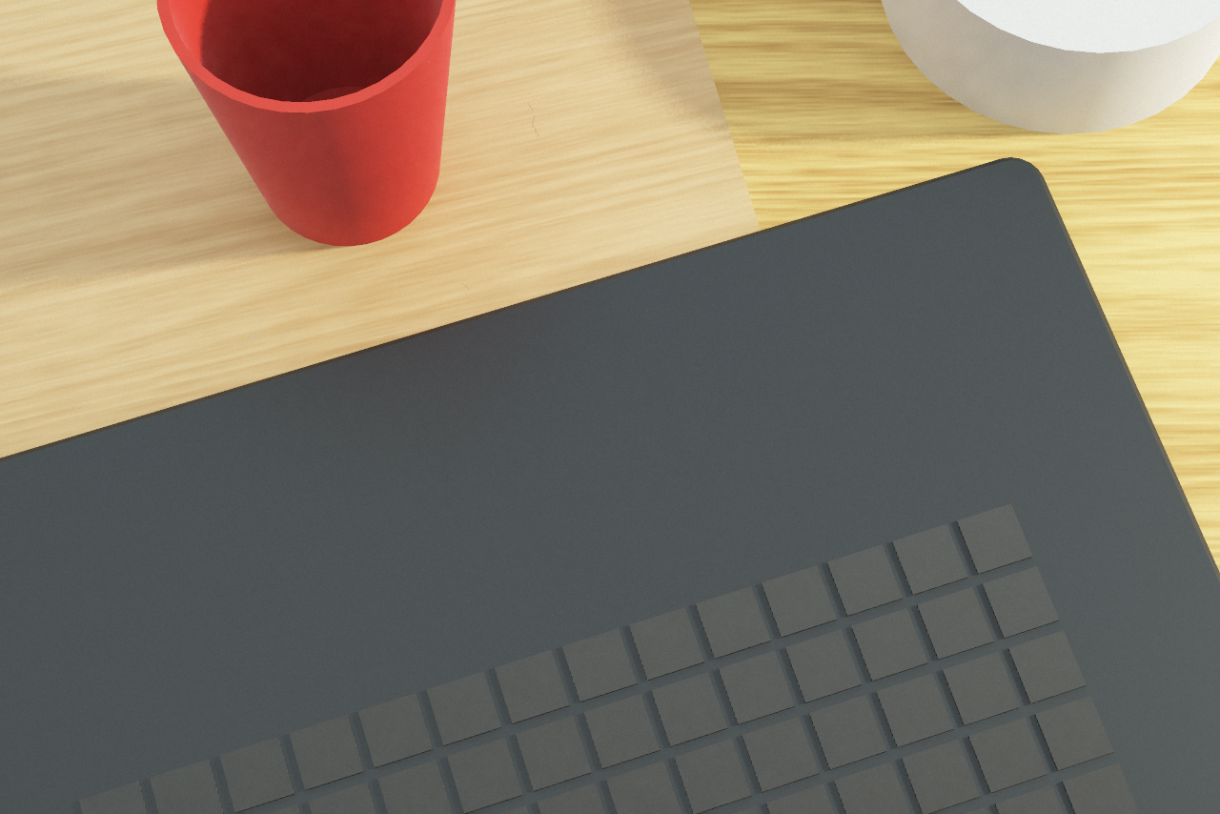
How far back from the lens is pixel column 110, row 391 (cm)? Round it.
Approximately 65 centimeters
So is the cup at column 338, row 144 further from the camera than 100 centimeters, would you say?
Nope
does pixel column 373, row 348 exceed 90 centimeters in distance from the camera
Nope
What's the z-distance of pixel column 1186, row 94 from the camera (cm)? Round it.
Approximately 68 centimeters
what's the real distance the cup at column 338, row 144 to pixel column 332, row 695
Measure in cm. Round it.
Approximately 15 centimeters
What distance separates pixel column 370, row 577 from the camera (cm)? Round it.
Approximately 62 centimeters
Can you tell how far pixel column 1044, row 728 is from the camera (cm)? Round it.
Approximately 60 centimeters
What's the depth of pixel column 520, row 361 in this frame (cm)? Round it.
Approximately 64 centimeters
